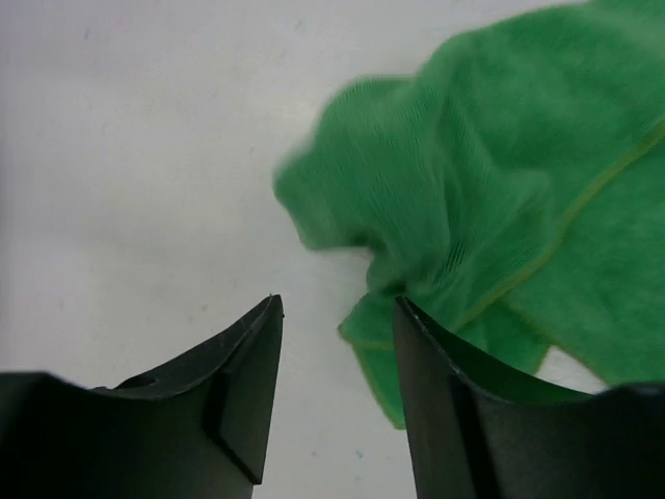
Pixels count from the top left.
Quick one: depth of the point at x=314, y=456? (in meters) 0.274 meters
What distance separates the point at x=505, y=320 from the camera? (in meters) 0.227 meters
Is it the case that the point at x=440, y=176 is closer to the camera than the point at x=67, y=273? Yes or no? yes
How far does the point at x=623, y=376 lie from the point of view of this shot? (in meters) 0.209 meters
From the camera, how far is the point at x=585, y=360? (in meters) 0.214 meters
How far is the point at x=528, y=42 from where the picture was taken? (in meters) 0.203 meters
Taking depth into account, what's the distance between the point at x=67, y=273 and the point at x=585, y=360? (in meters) 0.361 meters
